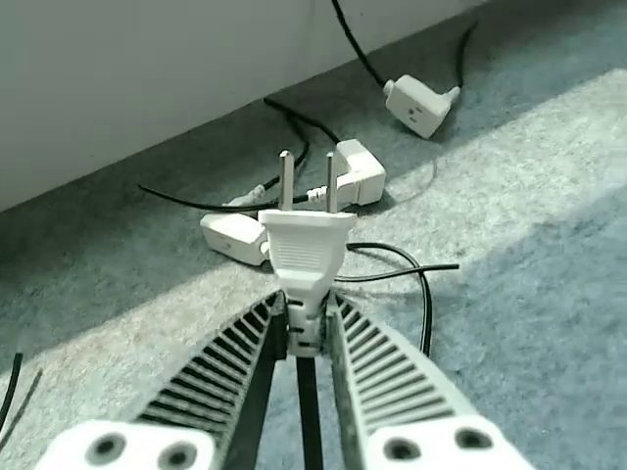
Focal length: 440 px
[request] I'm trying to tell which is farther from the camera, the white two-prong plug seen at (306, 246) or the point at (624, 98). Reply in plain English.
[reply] Comparing the point at (624, 98) and the white two-prong plug seen at (306, 246), the more distant object is the point at (624, 98).
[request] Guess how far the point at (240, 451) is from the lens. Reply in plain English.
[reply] Along the camera's viewing axis, the point at (240, 451) is 8.6 centimetres out.
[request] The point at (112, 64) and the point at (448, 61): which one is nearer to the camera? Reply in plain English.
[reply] Depth-wise, of the point at (112, 64) and the point at (448, 61), the nearer is the point at (112, 64).
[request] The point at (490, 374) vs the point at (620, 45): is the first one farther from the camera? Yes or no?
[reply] No
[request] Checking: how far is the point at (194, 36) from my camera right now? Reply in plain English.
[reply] The distance between the lens and the point at (194, 36) is 39.3 centimetres.
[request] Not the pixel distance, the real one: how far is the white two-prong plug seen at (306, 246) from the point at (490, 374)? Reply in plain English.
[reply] The distance separating the white two-prong plug seen at (306, 246) and the point at (490, 374) is roughly 17.4 centimetres.
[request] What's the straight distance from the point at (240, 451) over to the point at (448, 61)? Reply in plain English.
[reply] The segment joining the point at (240, 451) and the point at (448, 61) has a length of 45.5 centimetres.
